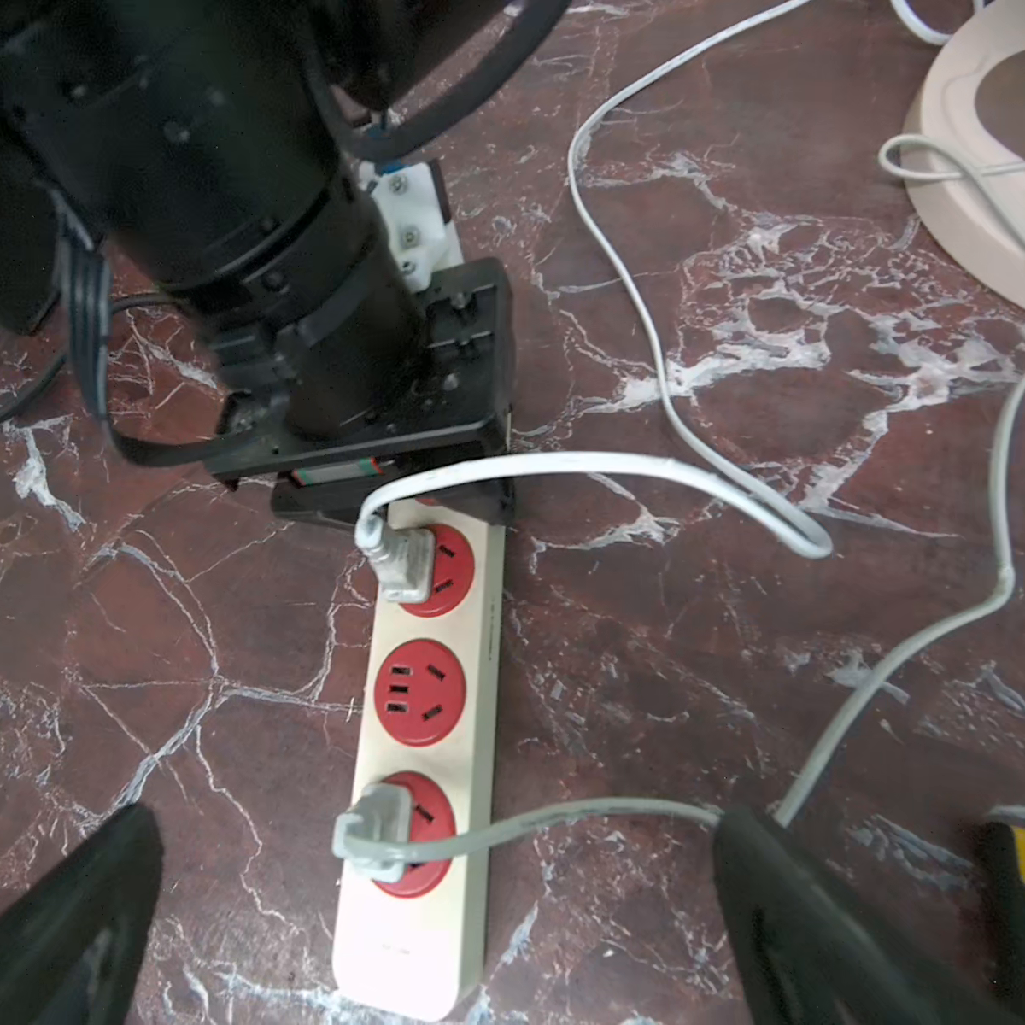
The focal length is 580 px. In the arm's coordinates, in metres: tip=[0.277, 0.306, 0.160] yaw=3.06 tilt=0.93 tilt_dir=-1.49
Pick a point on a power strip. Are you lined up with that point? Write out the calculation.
Power strip: at (407, 941)
Going straight down, the gripper lands at: (515, 821)
Gap right in the image ≈ -0.036 m
Gap up in the image ≈ -0.034 m
Image right, in the arm's axes = (cos(yaw), sin(yaw)) = (cos(3.06), sin(3.06)) = (-0.997, 0.082)
Image up, in the arm's axes = (-sin(yaw), cos(yaw)) = (-0.082, -0.997)
Move = gap right * image right + gap up * image up = -0.036 * (-0.997, 0.082) + (-0.034) * (-0.082, -0.997) = (0.039, 0.031) m
Goal = tip + move = (0.277, 0.306) + (0.039, 0.031) = (0.316, 0.337) m
Length of the move = sqrt(0.039^2 + 0.031^2) = 0.050 m
Lined up (within 0.02 m)? 0.050 >= 0.02, so no
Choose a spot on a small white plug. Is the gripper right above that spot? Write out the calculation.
Small white plug: at (377, 820)
Going straight down, the gripper lands at: (515, 821)
Gap right in the image ≈ -0.042 m
Gap up in the image ≈ 0.000 m
Image right, in the arm's axes = (cos(yaw), sin(yaw)) = (cos(3.06), sin(3.06)) = (-0.997, 0.082)
Image up, in the arm's axes = (-sin(yaw), cos(yaw)) = (-0.082, -0.997)
Move = gap right * image right + gap up * image up = -0.042 * (-0.997, 0.082) + 0.000 * (-0.082, -0.997) = (0.042, -0.003) m
Goal = tip + move = (0.277, 0.306) + (0.042, -0.003) = (0.319, 0.303) m
Length of the move = sqrt(0.042^2 + (-0.003)^2) = 0.042 m
Lined up (within 0.02 m)? 0.042 >= 0.02, so no
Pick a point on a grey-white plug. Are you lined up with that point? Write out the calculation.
Grey-white plug: at (395, 549)
Going straight down, the gripper lands at: (515, 821)
Gap right in the image ≈ -0.034 m
Gap up in the image ≈ 0.081 m
Image right, in the arm's axes = (cos(yaw), sin(yaw)) = (cos(3.06), sin(3.06)) = (-0.997, 0.082)
Image up, in the arm's axes = (-sin(yaw), cos(yaw)) = (-0.082, -0.997)
Move = gap right * image right + gap up * image up = -0.034 * (-0.997, 0.082) + 0.081 * (-0.082, -0.997) = (0.027, -0.084) m
Goal = tip + move = (0.277, 0.306) + (0.027, -0.084) = (0.304, 0.222) m
Length of the move = sqrt(0.027^2 + (-0.084)^2) = 0.088 m
Lined up (within 0.02 m)? 0.088 >= 0.02, so no
